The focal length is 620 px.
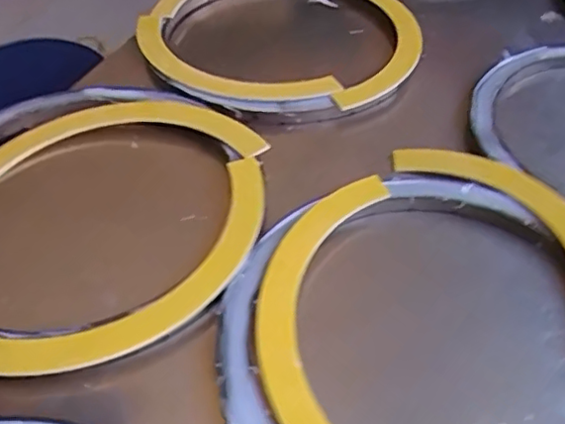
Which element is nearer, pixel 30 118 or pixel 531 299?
pixel 531 299

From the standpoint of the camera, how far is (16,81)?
127.5 centimetres

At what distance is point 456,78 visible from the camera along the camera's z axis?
2.674 feet

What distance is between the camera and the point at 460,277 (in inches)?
21.07

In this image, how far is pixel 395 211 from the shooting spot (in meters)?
0.577

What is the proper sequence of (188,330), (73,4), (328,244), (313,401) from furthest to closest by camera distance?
(73,4)
(328,244)
(188,330)
(313,401)

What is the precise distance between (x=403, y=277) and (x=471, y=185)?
0.115m

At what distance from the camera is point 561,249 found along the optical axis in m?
0.524

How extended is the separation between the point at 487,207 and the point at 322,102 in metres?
0.214

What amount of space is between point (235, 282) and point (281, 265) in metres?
0.042

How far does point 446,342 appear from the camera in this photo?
0.490 metres

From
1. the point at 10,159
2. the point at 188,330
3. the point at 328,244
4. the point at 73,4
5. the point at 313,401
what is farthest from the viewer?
the point at 73,4

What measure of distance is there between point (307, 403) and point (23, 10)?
2.339m

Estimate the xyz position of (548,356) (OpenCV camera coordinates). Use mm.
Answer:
(209, 113, 478)

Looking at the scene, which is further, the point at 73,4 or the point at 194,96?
the point at 73,4

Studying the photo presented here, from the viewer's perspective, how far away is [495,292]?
0.521 metres

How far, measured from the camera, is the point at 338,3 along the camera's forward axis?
85.2 centimetres

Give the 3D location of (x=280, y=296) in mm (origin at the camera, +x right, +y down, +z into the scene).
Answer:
(-1, 67, 492)

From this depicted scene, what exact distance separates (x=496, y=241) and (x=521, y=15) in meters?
0.421

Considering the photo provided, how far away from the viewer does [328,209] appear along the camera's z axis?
54.9 cm

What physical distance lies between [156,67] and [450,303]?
42.5 centimetres

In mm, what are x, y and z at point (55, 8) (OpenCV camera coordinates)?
(-866, -778, 2397)
